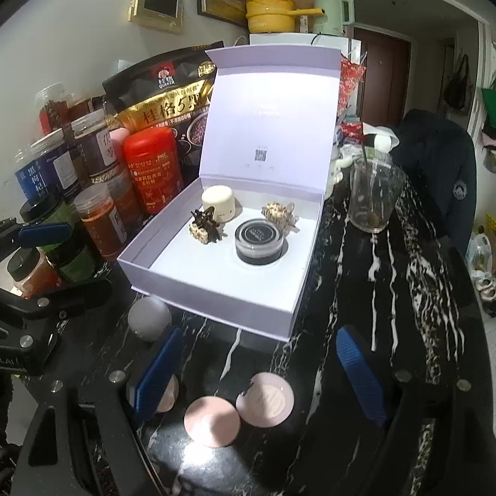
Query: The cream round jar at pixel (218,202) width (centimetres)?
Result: approx. 5.2 centimetres
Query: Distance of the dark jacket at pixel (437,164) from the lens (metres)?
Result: approx. 0.463 metres
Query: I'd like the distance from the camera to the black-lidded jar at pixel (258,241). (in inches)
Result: approx. 12.1 inches
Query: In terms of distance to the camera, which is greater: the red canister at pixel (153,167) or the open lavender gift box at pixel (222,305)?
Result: the red canister
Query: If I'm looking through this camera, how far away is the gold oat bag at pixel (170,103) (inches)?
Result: approx. 13.7 inches
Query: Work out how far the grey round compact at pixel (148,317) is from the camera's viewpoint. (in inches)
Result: approx. 8.9 inches
